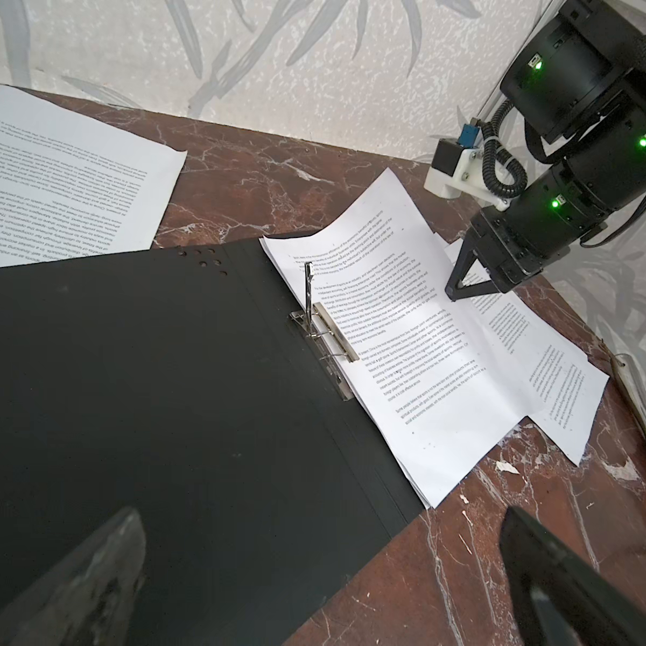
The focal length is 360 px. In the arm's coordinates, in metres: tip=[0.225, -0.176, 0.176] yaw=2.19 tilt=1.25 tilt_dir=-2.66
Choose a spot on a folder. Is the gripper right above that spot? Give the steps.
Folder: pixel (116, 380)
Going straight down, the gripper lands at: (205, 616)
Error right in the image ≈ -0.090 m
Error up in the image ≈ 0.125 m
Image right, in the arm's axes = (cos(yaw), sin(yaw)) = (cos(2.19), sin(2.19)) = (-0.580, 0.814)
Image up, in the arm's axes = (-sin(yaw), cos(yaw)) = (-0.814, -0.580)
Move = error right * image right + error up * image up = -0.090 * (-0.580, 0.814) + 0.125 * (-0.814, -0.580) = (-0.050, -0.146) m
Target = tip + move = (0.225, -0.176) + (-0.050, -0.146) = (0.175, -0.322) m
Distance to move = sqrt((-0.050)^2 + (-0.146)^2) = 0.154 m
Lined up (within 0.02 m)? 0.154 >= 0.02, so no
